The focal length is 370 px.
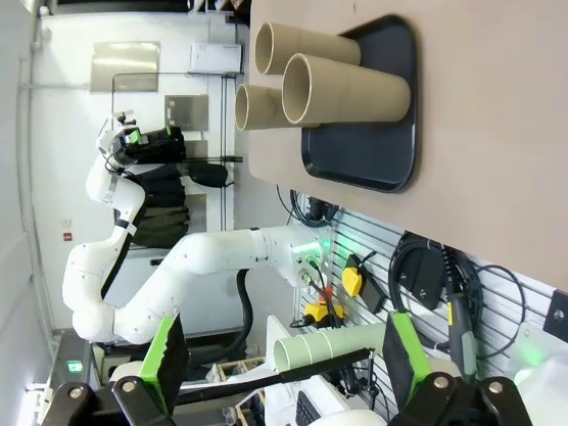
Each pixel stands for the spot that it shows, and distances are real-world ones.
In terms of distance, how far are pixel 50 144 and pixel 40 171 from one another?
0.321 m

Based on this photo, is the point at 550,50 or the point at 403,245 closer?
the point at 550,50

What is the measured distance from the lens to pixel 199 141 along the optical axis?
4.220 metres

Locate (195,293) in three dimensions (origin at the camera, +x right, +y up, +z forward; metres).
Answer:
(-1.063, -0.971, 4.313)

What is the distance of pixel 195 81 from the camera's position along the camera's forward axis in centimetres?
406.8

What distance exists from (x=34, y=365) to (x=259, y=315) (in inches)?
99.50

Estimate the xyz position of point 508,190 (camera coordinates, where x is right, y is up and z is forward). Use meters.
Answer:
(0.236, 0.025, 0.341)

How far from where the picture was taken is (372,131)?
22.03 inches

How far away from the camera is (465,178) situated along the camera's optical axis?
398mm

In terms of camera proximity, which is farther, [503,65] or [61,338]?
[61,338]

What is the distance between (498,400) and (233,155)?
14.534ft

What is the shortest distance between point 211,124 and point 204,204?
0.976m

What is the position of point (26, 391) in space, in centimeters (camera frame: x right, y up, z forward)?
(-240.0, -165.7, 256.4)

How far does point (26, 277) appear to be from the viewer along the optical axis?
3.076 meters

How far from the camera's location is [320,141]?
717 millimetres

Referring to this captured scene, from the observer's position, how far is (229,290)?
447.5 centimetres

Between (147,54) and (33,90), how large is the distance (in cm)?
139.7

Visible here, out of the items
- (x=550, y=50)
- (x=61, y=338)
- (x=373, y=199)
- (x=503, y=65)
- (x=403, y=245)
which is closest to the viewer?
(x=550, y=50)

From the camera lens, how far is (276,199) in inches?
129.54

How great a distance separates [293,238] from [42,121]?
12.497 feet

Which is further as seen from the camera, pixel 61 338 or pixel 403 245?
pixel 61 338

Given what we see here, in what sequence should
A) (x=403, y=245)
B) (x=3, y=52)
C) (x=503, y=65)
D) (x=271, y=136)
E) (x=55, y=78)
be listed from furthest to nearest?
(x=55, y=78) → (x=3, y=52) → (x=271, y=136) → (x=403, y=245) → (x=503, y=65)

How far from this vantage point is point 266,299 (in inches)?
145.64
